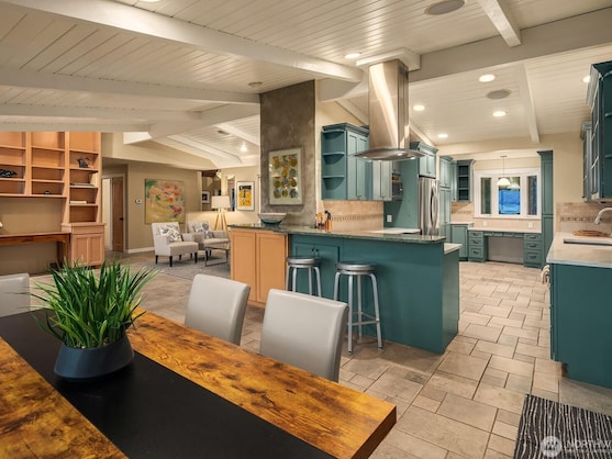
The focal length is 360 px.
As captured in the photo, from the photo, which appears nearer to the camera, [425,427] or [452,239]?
[425,427]

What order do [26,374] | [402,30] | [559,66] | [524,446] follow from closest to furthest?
[26,374] < [524,446] < [402,30] < [559,66]

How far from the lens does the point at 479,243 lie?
26.5 feet

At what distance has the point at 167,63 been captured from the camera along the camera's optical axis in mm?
3536

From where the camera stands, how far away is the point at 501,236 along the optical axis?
788 centimetres

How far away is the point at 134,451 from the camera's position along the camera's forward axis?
812 mm

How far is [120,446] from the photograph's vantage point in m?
0.83

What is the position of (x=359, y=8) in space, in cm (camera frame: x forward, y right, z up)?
(279, 41, 169)

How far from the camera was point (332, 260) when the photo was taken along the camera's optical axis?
12.6 feet

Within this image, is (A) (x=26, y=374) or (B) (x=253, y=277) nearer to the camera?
(A) (x=26, y=374)

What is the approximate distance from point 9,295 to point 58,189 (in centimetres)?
582

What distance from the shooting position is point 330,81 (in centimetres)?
454

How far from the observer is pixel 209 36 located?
2935mm

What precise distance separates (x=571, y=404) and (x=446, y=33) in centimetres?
310

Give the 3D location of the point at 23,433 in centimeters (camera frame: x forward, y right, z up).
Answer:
(87, -69, -50)

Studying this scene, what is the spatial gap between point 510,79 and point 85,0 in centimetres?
442

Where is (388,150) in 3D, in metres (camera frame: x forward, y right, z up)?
(3.84, 0.86, 0.82)

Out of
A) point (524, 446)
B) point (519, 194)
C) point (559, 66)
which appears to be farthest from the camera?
point (519, 194)

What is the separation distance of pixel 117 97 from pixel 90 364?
4295 millimetres

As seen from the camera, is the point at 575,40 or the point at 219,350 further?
the point at 575,40

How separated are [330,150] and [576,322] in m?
3.16

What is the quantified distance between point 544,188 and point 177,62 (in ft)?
22.7

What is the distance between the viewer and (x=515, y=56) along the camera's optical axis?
3.46 metres
